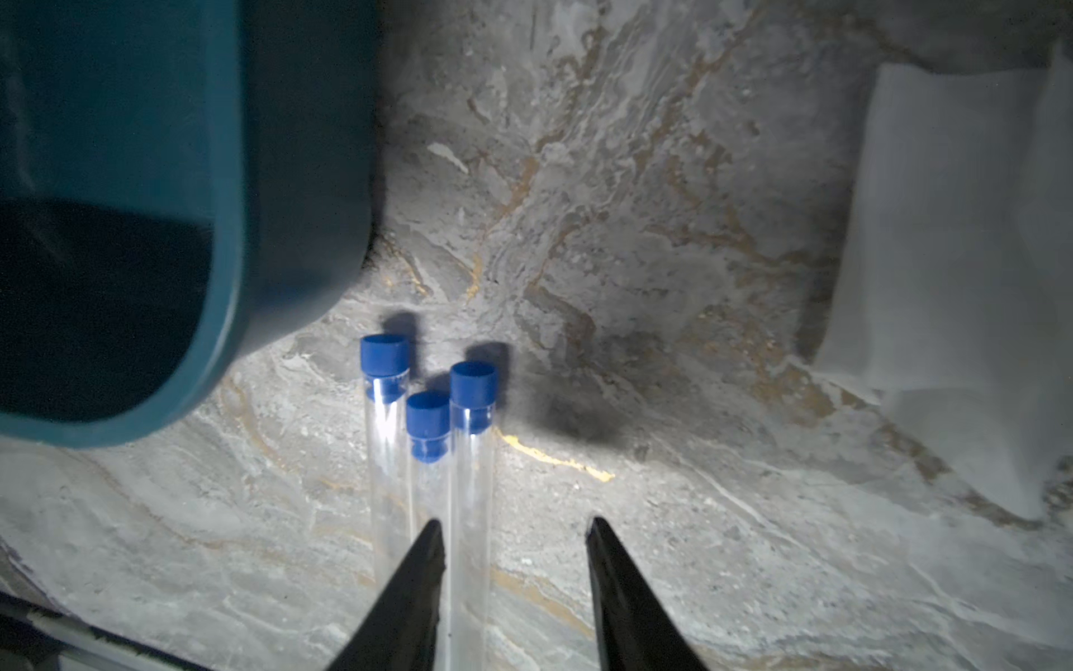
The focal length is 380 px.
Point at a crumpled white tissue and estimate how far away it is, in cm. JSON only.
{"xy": [957, 261], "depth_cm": 10.3}
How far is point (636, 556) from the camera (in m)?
0.136
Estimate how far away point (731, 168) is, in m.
0.106
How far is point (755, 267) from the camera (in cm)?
11.1
